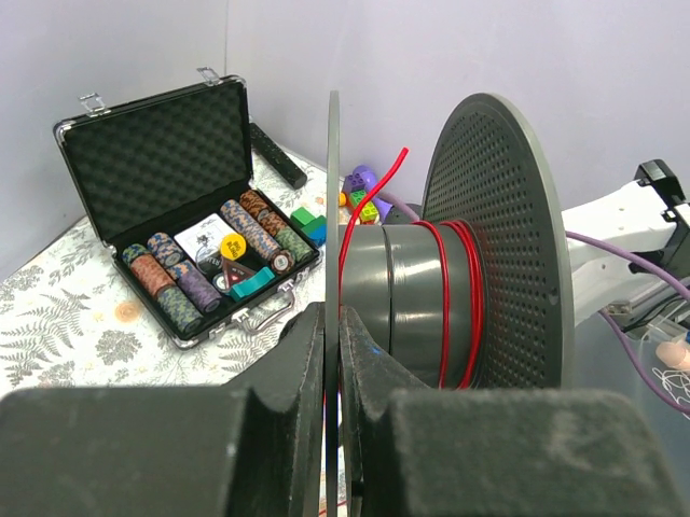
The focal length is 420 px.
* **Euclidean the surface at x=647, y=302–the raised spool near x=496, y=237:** 37.3 in
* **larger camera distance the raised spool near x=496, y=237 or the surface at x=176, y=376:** The surface at x=176, y=376
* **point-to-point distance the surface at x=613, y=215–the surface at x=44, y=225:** 31.6 in
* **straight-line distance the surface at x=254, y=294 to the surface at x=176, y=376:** 6.7 in
